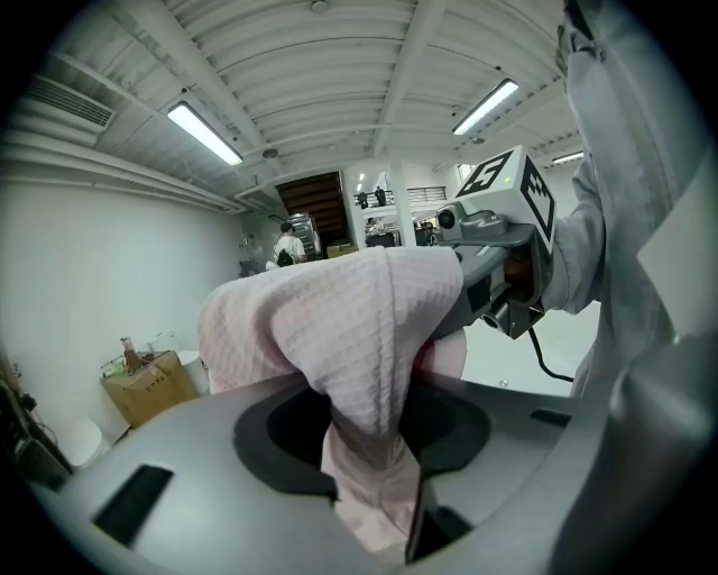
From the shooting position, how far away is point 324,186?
10.784 feet

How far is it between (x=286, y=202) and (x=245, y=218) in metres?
1.476

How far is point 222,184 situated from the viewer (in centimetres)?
232.8

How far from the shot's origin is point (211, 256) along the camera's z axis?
2485 mm

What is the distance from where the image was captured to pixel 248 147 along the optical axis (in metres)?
1.674

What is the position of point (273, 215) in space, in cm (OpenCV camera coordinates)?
(-251.9, -211.0, 438.4)

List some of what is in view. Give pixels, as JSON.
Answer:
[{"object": "cloth", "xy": [365, 370]}]

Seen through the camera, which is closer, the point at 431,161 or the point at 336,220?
the point at 431,161

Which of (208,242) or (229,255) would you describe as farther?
(229,255)

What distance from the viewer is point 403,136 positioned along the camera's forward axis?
228.8 cm

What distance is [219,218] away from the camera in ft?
9.099

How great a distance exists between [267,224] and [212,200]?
2.312m

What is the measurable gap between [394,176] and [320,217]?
6.956ft

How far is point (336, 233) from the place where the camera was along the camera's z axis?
4654 millimetres

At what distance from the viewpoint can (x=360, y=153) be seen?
257.9 centimetres

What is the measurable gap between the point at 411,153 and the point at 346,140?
4.307 ft

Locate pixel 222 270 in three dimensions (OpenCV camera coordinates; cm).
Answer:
(-266.6, -34.4, 275.8)

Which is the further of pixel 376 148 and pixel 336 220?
pixel 336 220
